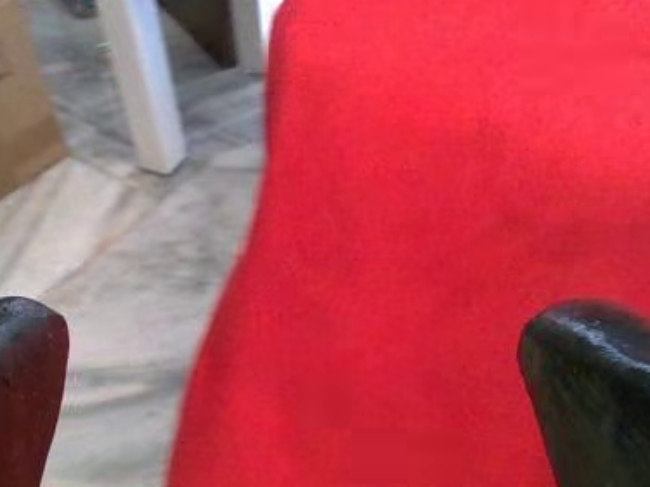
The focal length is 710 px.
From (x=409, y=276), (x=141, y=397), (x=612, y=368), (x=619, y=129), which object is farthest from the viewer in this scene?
(x=141, y=397)

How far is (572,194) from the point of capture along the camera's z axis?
0.242 meters

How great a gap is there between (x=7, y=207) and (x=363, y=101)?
76.2cm

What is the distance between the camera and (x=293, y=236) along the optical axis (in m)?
0.301

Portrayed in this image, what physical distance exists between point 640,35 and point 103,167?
2.717ft

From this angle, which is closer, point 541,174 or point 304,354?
point 541,174

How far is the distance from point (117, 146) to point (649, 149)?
86.6cm

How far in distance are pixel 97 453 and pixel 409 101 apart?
529 mm

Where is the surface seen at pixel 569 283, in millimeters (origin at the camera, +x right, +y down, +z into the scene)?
(79, 13, 239)

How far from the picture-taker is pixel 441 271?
10.39 inches

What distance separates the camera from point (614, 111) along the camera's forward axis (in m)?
0.242

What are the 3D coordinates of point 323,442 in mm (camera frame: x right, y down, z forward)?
(-1, 82, 287)

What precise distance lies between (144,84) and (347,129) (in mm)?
619

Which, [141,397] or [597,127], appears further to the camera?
[141,397]

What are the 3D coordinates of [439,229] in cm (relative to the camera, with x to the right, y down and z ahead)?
(4.1, -0.5, 26.5)

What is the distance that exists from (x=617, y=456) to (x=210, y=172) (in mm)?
900

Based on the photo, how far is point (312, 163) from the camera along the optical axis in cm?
29.7

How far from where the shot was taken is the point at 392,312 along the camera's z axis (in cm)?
27.2

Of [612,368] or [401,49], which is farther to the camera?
[401,49]

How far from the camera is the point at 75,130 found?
1026 millimetres

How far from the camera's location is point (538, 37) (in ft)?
0.858

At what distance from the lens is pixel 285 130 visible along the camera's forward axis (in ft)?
1.016

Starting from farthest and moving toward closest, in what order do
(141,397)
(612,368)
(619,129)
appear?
(141,397)
(619,129)
(612,368)
